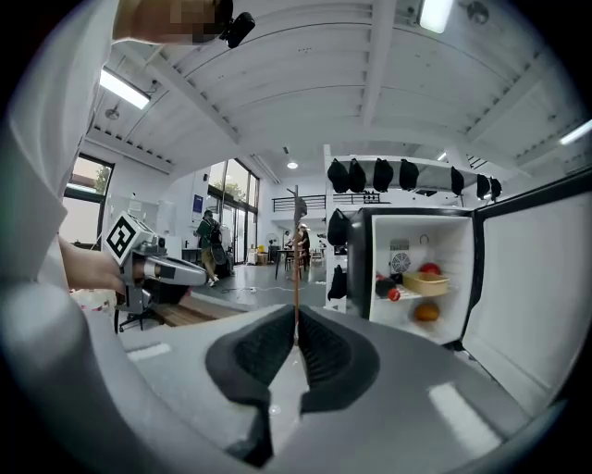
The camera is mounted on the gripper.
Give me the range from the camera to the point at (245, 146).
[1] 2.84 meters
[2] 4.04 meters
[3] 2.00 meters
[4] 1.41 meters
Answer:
3
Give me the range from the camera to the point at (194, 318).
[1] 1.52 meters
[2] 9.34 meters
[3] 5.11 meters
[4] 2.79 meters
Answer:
1
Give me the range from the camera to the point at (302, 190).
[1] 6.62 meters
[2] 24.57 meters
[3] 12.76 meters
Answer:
1
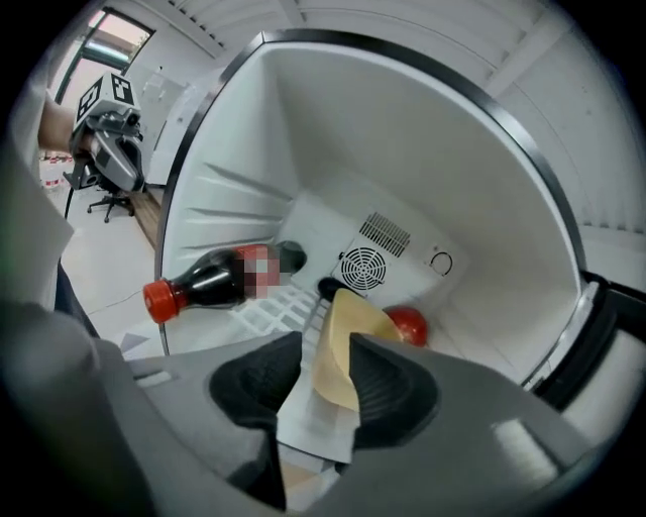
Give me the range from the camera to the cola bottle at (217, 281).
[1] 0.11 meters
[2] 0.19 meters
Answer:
1
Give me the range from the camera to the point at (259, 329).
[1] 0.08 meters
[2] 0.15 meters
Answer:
2
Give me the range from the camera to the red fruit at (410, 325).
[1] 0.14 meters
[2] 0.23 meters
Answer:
2
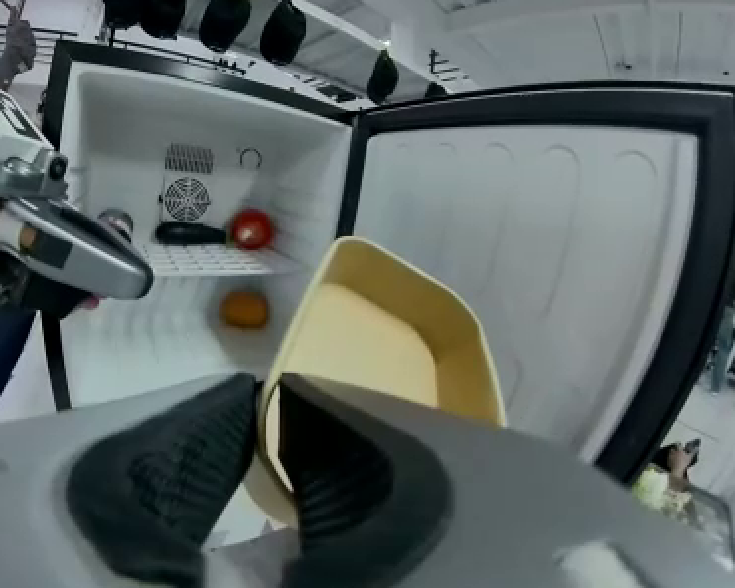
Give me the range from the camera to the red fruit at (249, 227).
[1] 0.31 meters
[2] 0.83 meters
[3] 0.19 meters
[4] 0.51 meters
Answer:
4
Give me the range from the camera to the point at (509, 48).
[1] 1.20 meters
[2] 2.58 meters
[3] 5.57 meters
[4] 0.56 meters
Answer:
2
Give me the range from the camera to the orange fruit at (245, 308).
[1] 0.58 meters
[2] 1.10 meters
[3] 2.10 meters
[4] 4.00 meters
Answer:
1
